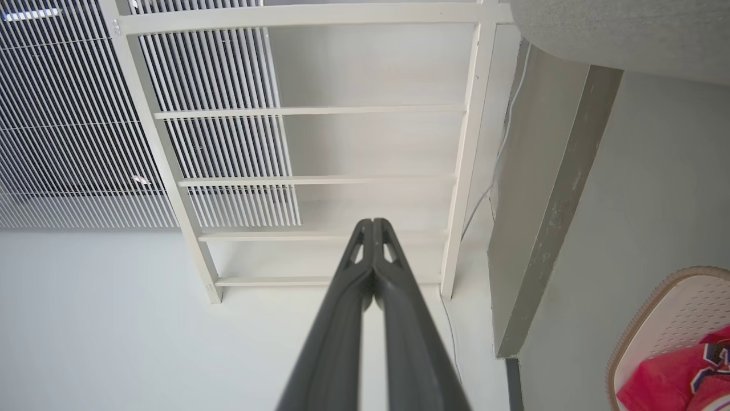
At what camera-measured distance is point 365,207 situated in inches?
42.83

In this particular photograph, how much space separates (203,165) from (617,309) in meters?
1.065

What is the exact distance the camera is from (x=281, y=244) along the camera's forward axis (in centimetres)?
104.7

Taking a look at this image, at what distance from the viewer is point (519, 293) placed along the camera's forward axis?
0.793 metres

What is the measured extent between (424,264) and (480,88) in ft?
1.993

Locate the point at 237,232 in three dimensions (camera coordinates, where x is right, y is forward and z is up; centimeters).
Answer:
(-40.9, 89.2, -9.0)

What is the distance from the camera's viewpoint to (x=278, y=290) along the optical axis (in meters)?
1.013

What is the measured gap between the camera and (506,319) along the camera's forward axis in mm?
870

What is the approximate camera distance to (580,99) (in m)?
0.535

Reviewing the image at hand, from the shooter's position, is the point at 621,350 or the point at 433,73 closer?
the point at 621,350

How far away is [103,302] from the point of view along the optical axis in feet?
3.310

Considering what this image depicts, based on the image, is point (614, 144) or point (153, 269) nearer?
point (614, 144)

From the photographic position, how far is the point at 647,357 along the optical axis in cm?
36.8

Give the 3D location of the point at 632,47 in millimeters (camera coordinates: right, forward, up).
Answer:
(193, 190, 114)

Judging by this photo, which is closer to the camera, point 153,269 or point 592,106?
point 592,106

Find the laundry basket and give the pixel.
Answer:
(684, 310)

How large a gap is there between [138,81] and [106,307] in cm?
87.2

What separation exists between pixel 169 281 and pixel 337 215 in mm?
682
